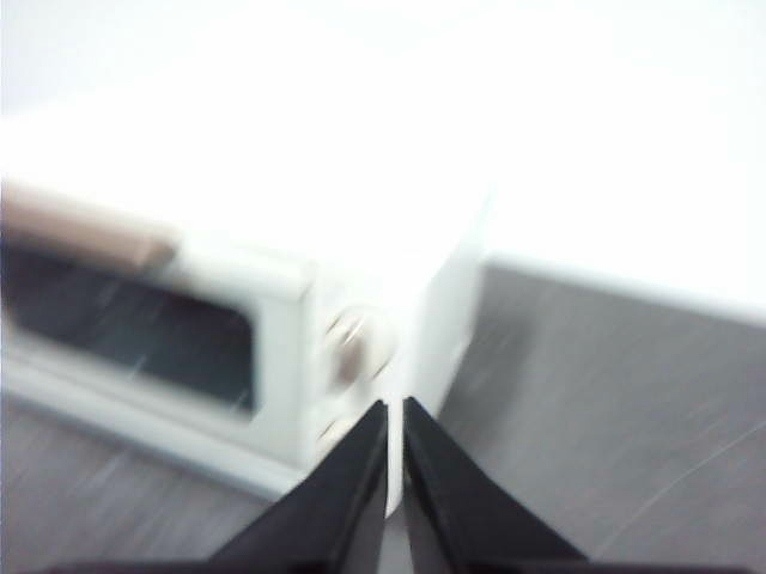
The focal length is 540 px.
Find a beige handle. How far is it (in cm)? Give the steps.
Location: (102, 239)
Edges: (77, 258), (91, 211)
Size in pixels = √((91 - 77)² + (258 - 211)²) = 49 px
Actual size ≈ 2.8 cm
Depth = focal length · actual size / size in pixels = 540 · 2.8 / 49 = 30.9 cm
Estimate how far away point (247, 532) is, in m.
0.07
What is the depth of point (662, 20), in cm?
57.3
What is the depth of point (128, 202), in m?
0.30
